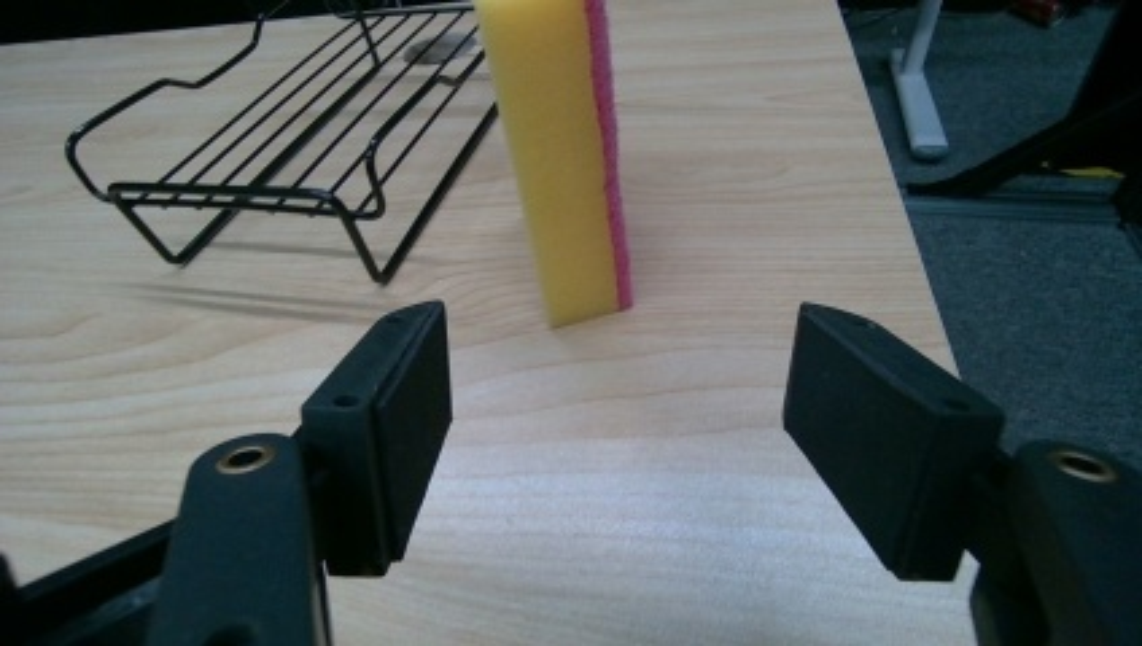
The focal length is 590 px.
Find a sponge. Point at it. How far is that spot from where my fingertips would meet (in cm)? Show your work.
Where the fingertips would meet: at (615, 367), depth: about 11.2 cm
Sponge: at (545, 36), depth: about 13.2 cm
Forward = object depth - fingertip depth = 13.2 - 11.2 = 2.0 cm
Right of the fingertips: about -1.4 cm
Down from the fingertips: about -7.4 cm
Distance = sqrt(forward^2 + right^2 + down^2) = sqrt(2.0^2 + (-1.4)^2 + (-7.4)^2) = 7.8 cm
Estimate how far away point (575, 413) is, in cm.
17.9
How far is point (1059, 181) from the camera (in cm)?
112.7
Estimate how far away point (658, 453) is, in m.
0.166
